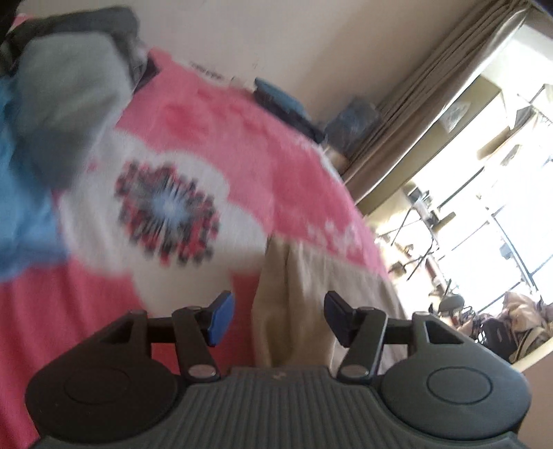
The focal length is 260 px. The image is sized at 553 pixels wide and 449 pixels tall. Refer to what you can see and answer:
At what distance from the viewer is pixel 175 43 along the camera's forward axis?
3.601 ft

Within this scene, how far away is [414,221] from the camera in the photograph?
6.236ft

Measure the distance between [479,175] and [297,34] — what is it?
1.923m

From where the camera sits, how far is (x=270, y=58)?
1304 mm

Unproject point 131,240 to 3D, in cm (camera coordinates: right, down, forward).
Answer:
(-13.5, 0.5, 20.9)

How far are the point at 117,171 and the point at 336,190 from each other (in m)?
0.479

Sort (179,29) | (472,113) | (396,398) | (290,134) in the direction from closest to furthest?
(396,398), (290,134), (179,29), (472,113)

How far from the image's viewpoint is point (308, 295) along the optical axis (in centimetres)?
24.7

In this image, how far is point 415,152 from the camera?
5.199 ft

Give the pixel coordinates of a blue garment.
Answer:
[21,207]

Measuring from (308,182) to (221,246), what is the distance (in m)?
0.306

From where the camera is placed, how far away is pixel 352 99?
1555mm

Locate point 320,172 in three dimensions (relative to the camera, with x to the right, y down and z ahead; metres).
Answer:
(0.103, -0.157, 0.619)

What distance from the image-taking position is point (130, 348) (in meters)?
0.063

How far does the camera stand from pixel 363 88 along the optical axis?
4.918 feet

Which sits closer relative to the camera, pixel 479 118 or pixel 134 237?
pixel 134 237

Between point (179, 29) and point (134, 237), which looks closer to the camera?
point (134, 237)

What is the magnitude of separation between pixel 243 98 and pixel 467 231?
2.762m
